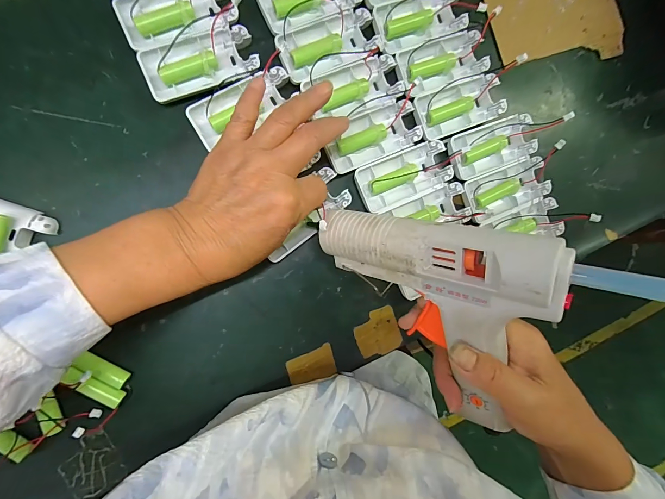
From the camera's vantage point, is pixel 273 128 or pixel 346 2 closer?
pixel 273 128

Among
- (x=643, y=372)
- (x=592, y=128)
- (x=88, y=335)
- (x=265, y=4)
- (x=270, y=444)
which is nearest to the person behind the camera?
(x=88, y=335)

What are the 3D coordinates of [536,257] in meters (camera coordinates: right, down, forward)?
(0.107, 0.004, 0.171)

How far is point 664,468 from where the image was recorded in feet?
3.666

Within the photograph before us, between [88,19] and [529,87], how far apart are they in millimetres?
415

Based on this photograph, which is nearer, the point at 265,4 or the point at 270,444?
the point at 270,444

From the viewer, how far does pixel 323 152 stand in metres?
0.302

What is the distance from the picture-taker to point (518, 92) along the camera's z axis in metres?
0.333

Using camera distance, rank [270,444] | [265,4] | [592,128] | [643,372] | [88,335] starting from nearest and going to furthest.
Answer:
[88,335] < [270,444] < [265,4] < [592,128] < [643,372]

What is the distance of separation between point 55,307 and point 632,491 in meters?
0.386

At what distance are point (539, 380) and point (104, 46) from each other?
42.8 centimetres

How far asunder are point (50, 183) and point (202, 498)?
27.1cm

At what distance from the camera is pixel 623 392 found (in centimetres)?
130.4

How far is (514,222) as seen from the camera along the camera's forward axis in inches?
13.29

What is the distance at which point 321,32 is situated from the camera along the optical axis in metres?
0.301

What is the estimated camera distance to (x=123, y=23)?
27.0 centimetres

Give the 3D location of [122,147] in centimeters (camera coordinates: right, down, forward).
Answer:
(-18.2, -8.8, 28.2)

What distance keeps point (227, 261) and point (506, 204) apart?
0.280 metres

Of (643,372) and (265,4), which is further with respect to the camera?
(643,372)

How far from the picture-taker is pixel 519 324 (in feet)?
0.753

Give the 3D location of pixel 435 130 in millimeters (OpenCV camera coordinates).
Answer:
(104, -119, 325)

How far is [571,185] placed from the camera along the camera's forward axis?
357mm

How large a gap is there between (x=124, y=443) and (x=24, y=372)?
0.157 meters
